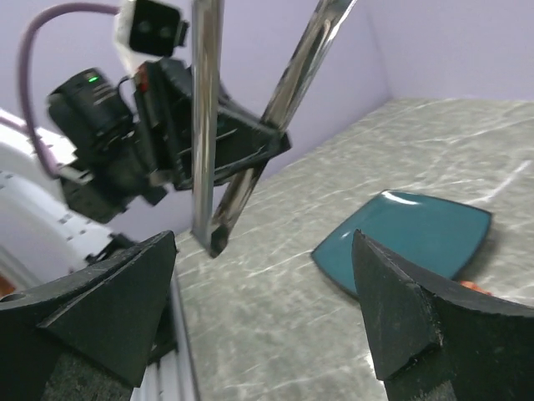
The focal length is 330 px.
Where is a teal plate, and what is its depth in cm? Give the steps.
Location: (436, 233)
Opposite edges: (311, 255), (490, 220)
Size in pixels = sqrt((490 - 311)^2 + (255 - 220)^2) = 182 px
True size: about 22.1 cm
Distance from the camera = focal length * true size / size in pixels = 330 * 22.1 / 182 = 40.1 cm
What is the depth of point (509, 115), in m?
0.570
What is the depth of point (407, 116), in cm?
75.6
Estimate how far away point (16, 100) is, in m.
0.616
